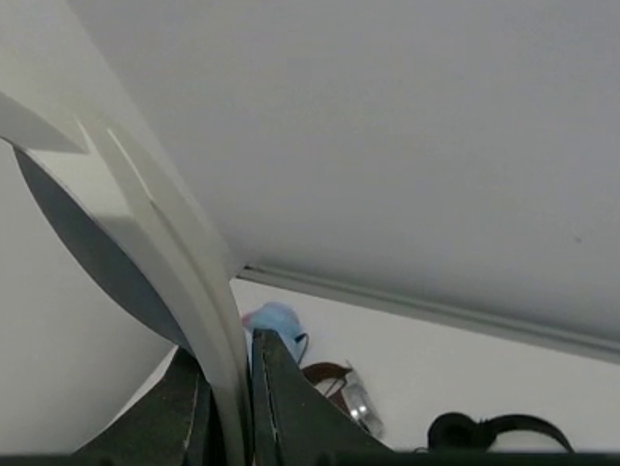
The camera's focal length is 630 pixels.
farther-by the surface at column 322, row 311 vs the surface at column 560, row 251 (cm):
28.6
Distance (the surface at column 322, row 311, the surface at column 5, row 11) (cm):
73.2
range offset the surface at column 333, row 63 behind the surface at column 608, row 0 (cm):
23.7
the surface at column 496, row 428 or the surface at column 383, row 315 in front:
surface at column 496, row 428
